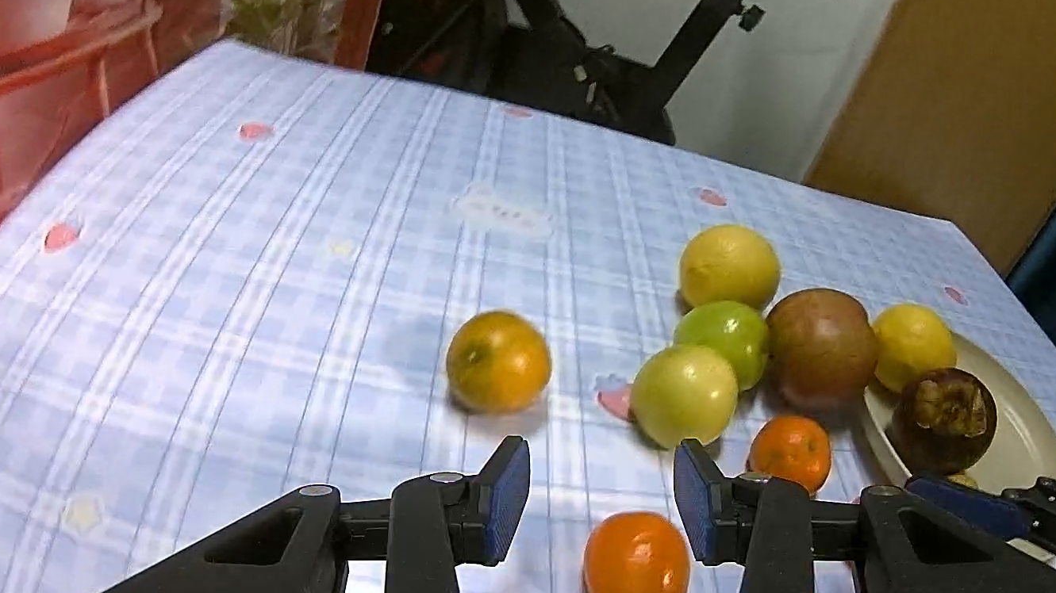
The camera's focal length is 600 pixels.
**the small orange at pixel [497, 356] how wide**
4.1 cm wide.

**How far is the small orange at pixel [497, 356] from the glossy orange fruit at pixel [792, 445]?**
My estimate is 13.0 cm.

